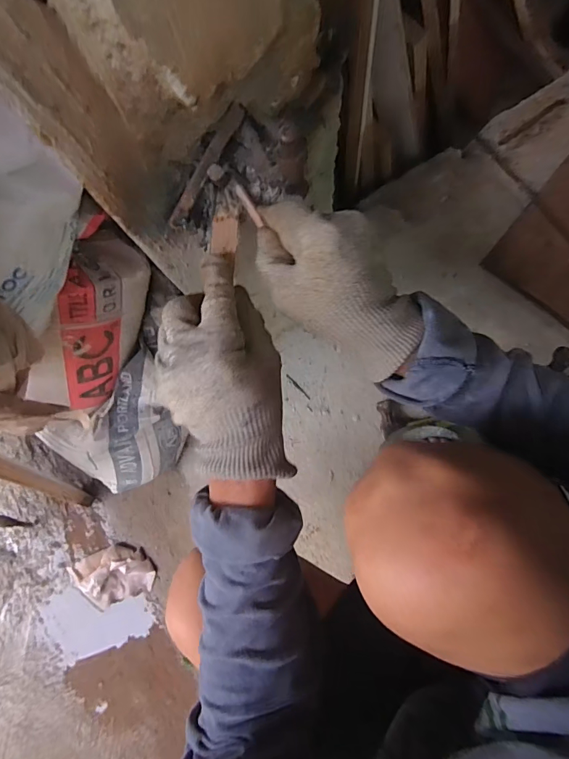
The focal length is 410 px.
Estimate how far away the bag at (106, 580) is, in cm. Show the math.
Edge pixels: (78, 590), (151, 558)
Physical span: about 14.7 cm
Span in the image = sqrt((151 - 78)^2 + (590 - 558)^2) = 80 px
Distance from the camera = focal length * physical span / span in the image = 410 * 14.7 / 80 = 75.3 cm
